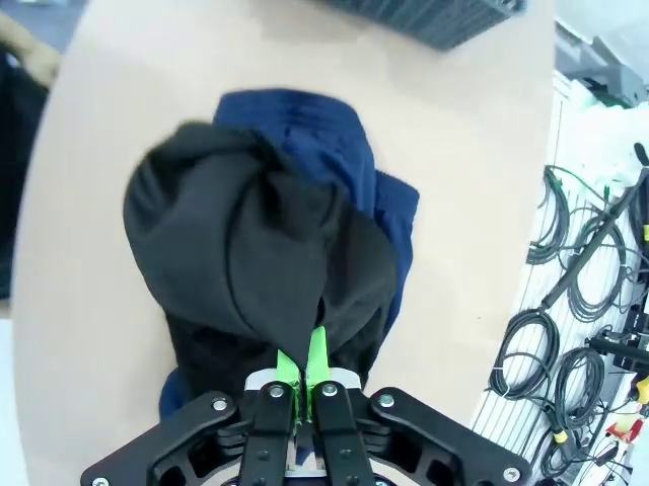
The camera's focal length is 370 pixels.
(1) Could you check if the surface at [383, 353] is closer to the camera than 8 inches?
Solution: No.
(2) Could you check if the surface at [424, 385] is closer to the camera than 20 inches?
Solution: Yes.
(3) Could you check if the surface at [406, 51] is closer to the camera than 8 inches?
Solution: No.
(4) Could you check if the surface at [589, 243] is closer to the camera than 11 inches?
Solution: No.
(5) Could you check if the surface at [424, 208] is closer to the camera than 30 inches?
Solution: Yes.
